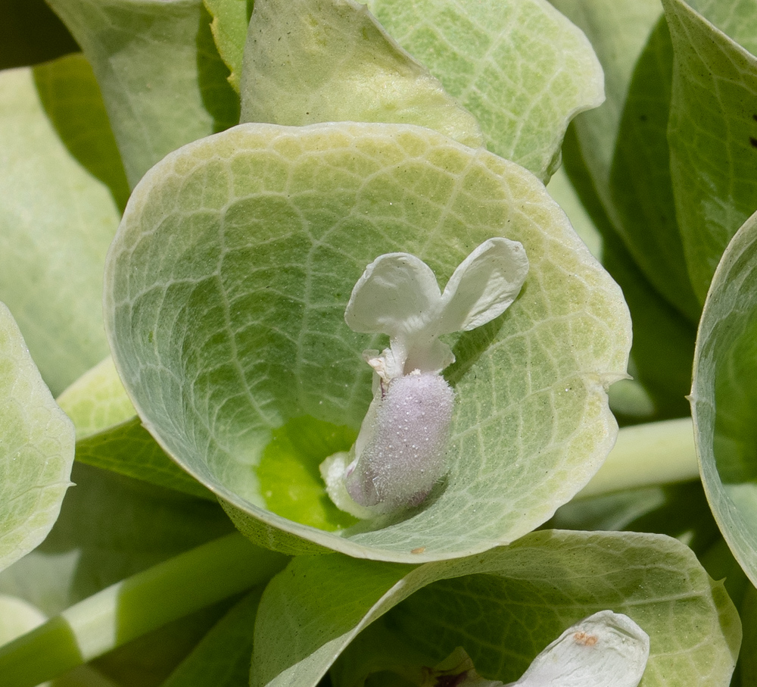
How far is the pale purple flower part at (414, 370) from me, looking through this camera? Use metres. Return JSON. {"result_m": 0.07}
